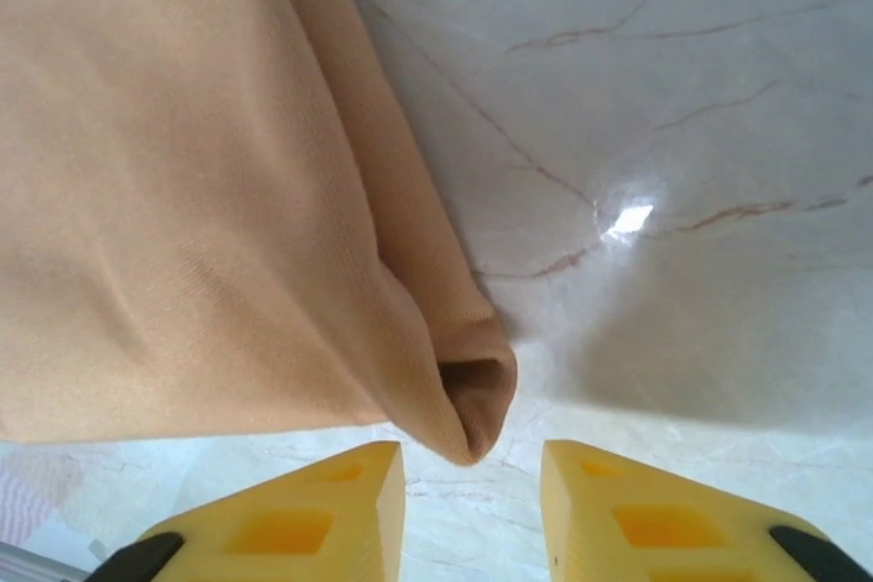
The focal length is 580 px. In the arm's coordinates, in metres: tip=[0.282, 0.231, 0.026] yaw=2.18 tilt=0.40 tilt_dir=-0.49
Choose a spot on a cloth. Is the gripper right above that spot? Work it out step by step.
Cloth: pixel (231, 258)
Going straight down, the gripper lands at: (471, 467)
Gap right in the image ≈ -0.039 m
Gap up in the image ≈ 0.032 m
Image right, in the arm's axes = (cos(yaw), sin(yaw)) = (cos(2.18), sin(2.18)) = (-0.572, 0.820)
Image up, in the arm's axes = (-sin(yaw), cos(yaw)) = (-0.820, -0.572)
Move = gap right × image right + gap up × image up = -0.039 × (-0.572, 0.820) + 0.032 × (-0.820, -0.572) = (-0.004, -0.050) m
Target = tip + move = (0.282, 0.231) + (-0.004, -0.050) = (0.278, 0.181) m
Distance to move = √((-0.004)² + (-0.050)²) = 0.050 m
Lined up (within 0.02 m)? 0.050 ≥ 0.02, so no
